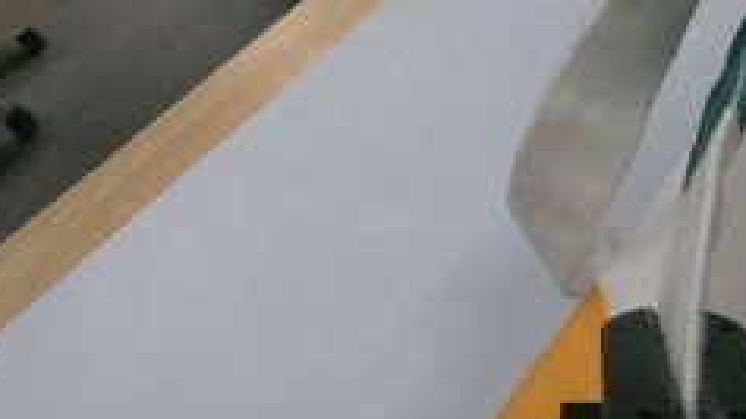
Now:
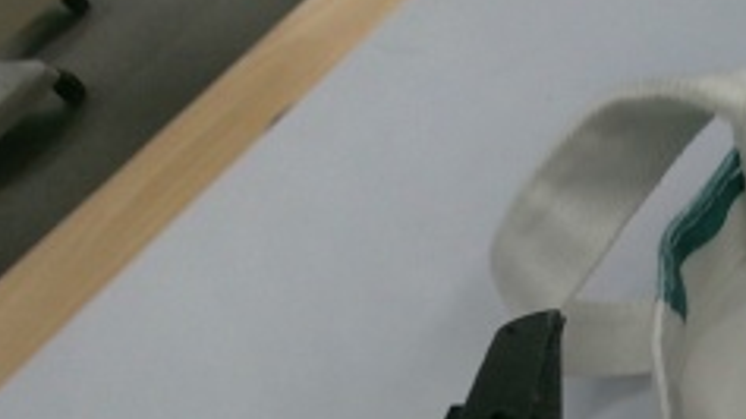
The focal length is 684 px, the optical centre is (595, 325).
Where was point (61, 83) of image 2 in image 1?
[13, 117]
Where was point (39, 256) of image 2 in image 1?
[36, 225]
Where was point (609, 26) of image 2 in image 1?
[545, 30]
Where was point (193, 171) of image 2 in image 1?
[182, 152]
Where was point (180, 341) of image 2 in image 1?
[177, 278]
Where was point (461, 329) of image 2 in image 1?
[422, 255]
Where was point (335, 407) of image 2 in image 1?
[315, 320]
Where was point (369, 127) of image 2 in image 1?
[344, 108]
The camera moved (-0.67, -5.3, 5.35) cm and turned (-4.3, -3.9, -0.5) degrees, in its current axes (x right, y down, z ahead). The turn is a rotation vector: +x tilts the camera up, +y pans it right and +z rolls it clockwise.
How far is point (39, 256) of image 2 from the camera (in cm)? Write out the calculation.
Same point in image 1: (36, 225)
Lens distortion: small
Without the rotation = (36, 225) rotated by (4.3, 3.9, 0.5) degrees = (104, 174)
Shift in y = 174 − 256 = -82 px
Pixels from centre = 174 − 325 = -151 px
Depth = (focal length × move down − pixels from centre × move ahead) / shift = (684 × (-5.3) − (-151) × 5.35) / (-82) = (-3625.2 − (-807.85)) / (-82) = -2817.35 / (-82) = 34.4 cm
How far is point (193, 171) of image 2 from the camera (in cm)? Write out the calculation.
Same point in image 1: (182, 152)
Lens distortion: small
Without the rotation = (182, 152) rotated by (4.3, 3.9, 0.5) degrees = (237, 101)
Shift in y = 101 − 171 = -70 px
Pixels from centre = 101 − 325 = -224 px
Depth = (focal length × move down − pixels from centre × move ahead) / shift = (684 × (-5.3) − (-224) × 5.35) / (-70) = (-3625.2 − (-1198.4)) / (-70) = -2426.8 / (-70) = 34.7 cm
